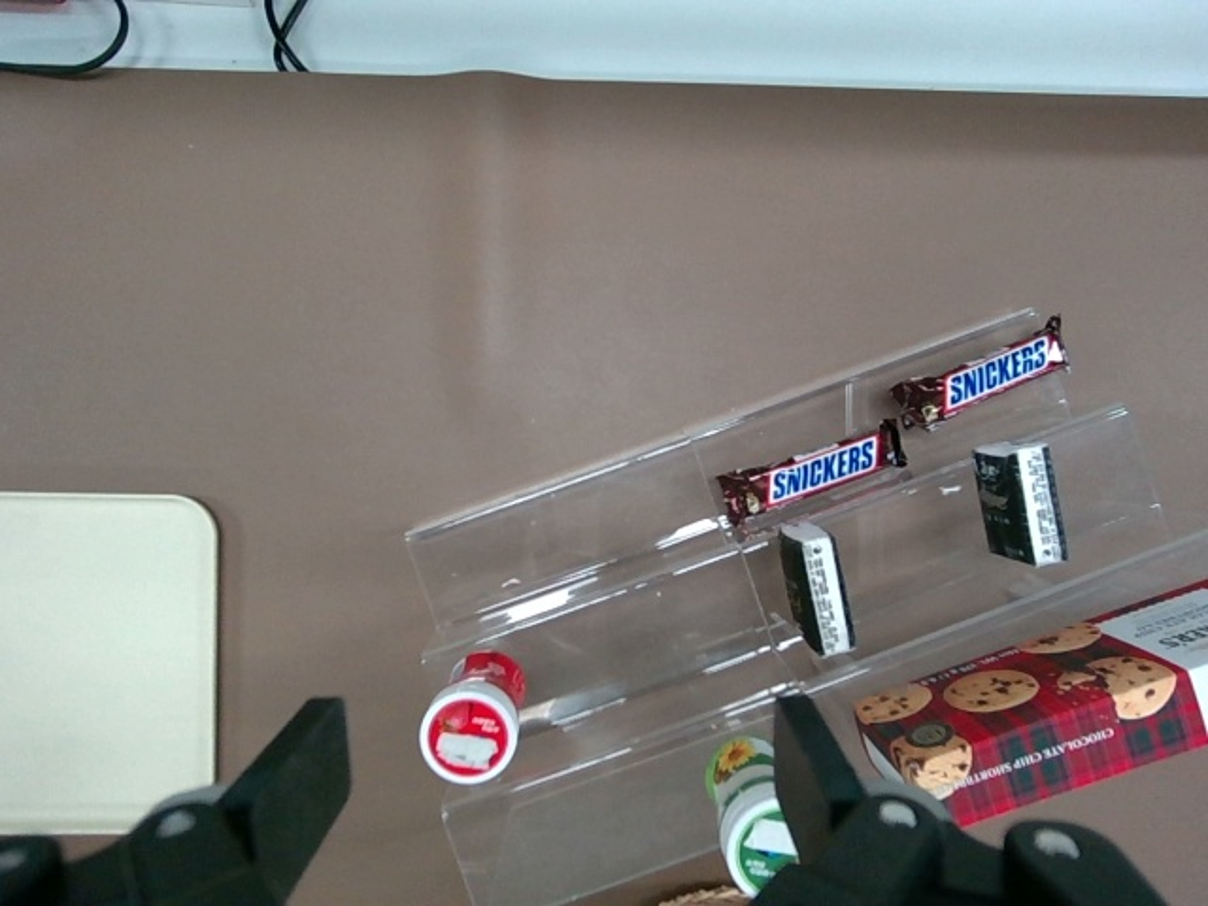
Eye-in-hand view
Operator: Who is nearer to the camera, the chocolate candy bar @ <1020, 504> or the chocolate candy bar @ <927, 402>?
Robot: the chocolate candy bar @ <1020, 504>
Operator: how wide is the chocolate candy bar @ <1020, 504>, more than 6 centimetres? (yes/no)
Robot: no
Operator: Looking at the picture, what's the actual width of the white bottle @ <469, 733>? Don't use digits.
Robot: five centimetres
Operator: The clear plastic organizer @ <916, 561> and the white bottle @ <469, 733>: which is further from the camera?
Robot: the clear plastic organizer
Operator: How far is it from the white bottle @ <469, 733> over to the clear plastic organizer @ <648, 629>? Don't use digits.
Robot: twenty-one centimetres
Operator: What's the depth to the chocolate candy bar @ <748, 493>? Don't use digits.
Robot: fifty centimetres
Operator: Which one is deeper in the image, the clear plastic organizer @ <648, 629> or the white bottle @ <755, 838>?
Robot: the clear plastic organizer
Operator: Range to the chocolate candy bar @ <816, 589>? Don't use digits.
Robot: forty-four centimetres
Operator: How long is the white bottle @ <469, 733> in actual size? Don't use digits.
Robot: eight centimetres
